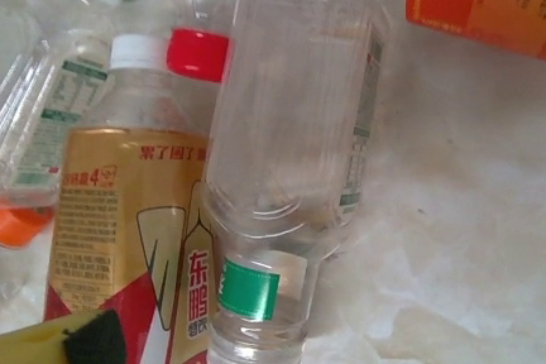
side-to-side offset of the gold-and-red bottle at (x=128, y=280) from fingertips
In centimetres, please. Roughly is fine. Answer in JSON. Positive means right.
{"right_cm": -8}

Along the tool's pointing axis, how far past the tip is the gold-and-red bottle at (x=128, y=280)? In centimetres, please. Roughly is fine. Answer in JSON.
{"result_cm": 8}

